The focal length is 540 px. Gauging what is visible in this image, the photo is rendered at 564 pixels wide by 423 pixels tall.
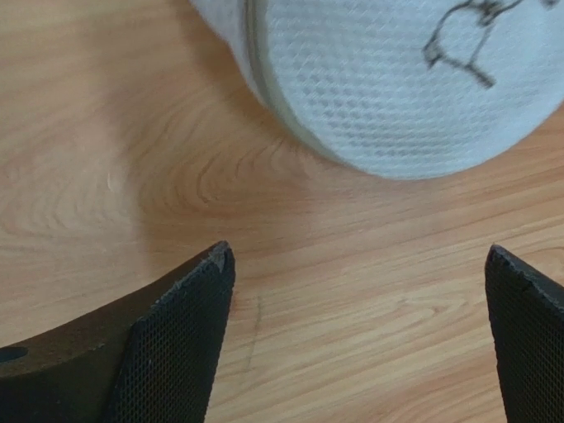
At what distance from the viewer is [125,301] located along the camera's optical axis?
0.107 metres

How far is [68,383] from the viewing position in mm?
71

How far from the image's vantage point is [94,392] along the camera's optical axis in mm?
78

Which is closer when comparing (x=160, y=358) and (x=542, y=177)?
(x=160, y=358)

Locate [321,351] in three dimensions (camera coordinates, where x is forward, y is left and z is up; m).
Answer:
(0.242, -0.018, -0.062)

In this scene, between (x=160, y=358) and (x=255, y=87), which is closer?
(x=160, y=358)

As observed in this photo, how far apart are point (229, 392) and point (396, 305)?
0.270 feet

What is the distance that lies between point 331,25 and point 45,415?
5.44 inches

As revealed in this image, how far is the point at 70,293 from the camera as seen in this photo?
22.0cm

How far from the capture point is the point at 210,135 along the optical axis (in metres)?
0.218

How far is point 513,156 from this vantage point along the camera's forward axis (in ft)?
0.790

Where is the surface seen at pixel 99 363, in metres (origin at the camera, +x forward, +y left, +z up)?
(0.079, 0.025, -0.021)

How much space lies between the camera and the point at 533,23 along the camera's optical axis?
0.615 ft

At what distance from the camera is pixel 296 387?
0.795 ft

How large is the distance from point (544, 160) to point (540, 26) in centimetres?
7.7

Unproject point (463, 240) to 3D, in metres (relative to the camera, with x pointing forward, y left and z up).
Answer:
(0.244, -0.086, -0.014)

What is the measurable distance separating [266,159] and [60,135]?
76mm

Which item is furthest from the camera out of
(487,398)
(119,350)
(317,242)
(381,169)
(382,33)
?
(487,398)

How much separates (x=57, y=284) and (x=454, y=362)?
0.178m

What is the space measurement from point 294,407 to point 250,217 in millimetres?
89

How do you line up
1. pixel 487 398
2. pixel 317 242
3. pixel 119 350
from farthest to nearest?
1. pixel 487 398
2. pixel 317 242
3. pixel 119 350

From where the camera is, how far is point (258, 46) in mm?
168

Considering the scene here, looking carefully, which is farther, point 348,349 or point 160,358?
point 348,349
